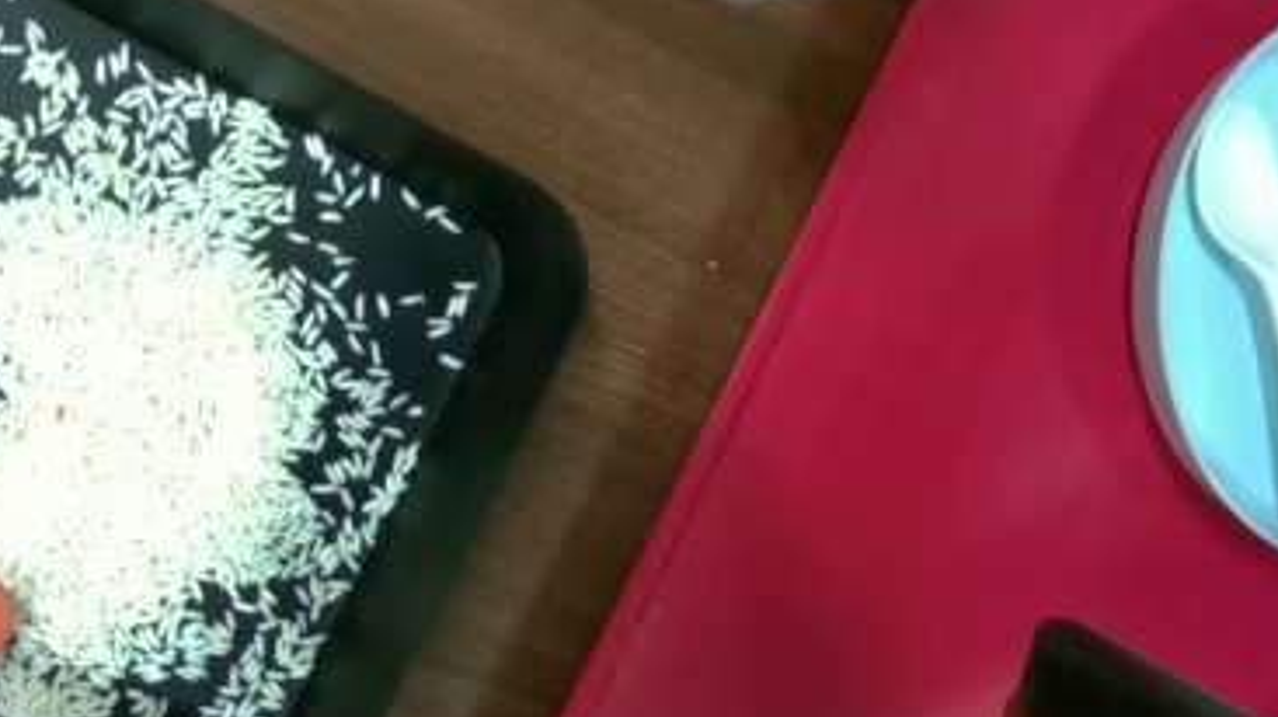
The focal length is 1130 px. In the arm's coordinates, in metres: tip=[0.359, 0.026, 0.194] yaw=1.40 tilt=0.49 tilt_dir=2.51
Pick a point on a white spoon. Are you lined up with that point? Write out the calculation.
White spoon: pixel (1237, 168)
Spot straight below the gripper: (289, 393)
Offset right in the picture ≈ 0.296 m
Offset up in the picture ≈ 0.067 m
Picture right, in the arm's axes = (cos(yaw), sin(yaw)) = (cos(1.40), sin(1.40)) = (0.170, 0.985)
Picture up, in the arm's axes = (-sin(yaw), cos(yaw)) = (-0.985, 0.170)
Move = offset right × picture right + offset up × picture up = 0.296 × (0.170, 0.985) + 0.067 × (-0.985, 0.170) = (-0.016, 0.303) m
Target = tip + move = (0.359, 0.026) + (-0.016, 0.303) = (0.343, 0.329) m
Length of the move = √((-0.016)² + 0.303²) = 0.303 m
Lined up (within 0.02 m)? 0.303 ≥ 0.02, so no
